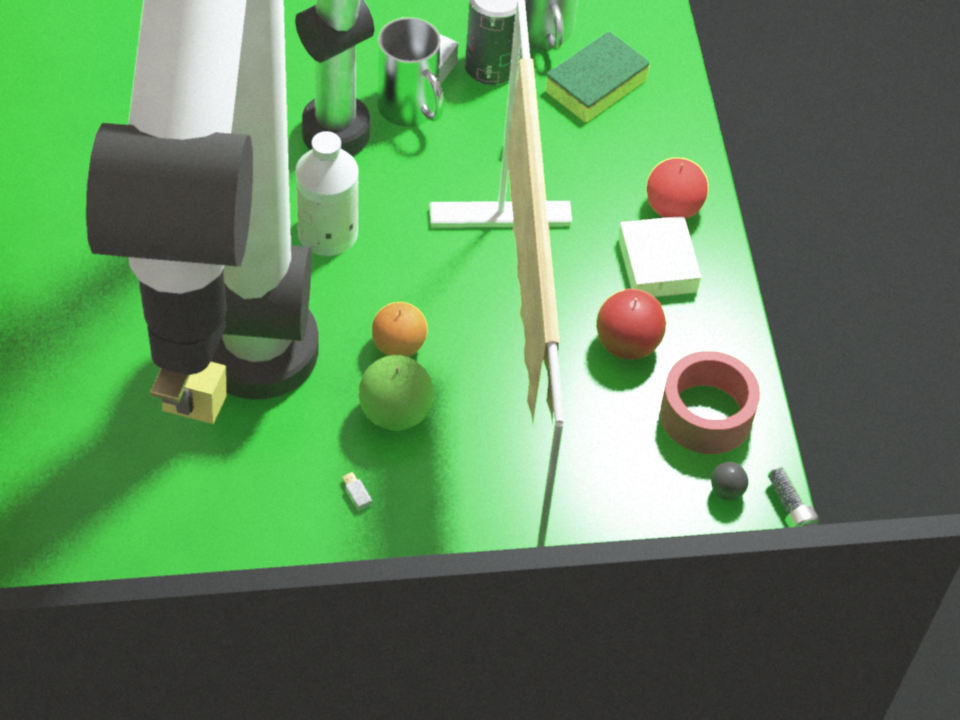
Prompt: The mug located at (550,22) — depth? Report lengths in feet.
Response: Roughly 7.9 feet.

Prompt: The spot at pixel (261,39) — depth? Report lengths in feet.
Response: Roughly 5.8 feet.

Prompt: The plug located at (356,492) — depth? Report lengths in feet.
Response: Roughly 6.8 feet.

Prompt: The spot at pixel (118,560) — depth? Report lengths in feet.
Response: Roughly 6.6 feet.

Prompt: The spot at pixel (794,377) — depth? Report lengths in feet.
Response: Roughly 9.7 feet.

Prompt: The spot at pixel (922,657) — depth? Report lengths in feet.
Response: Roughly 8.8 feet.

